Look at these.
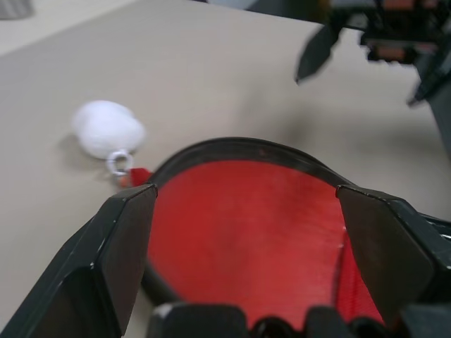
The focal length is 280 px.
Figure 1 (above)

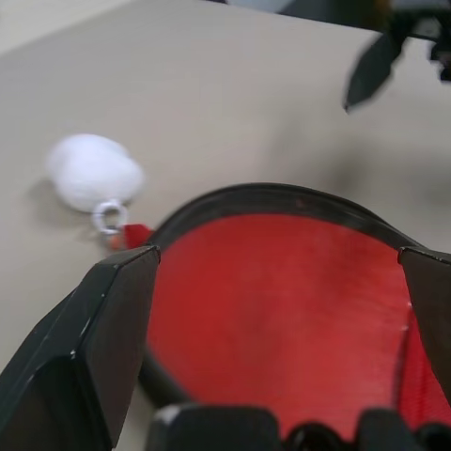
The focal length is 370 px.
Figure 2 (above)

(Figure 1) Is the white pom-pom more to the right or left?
Left

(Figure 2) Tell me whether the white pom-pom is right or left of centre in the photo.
Left

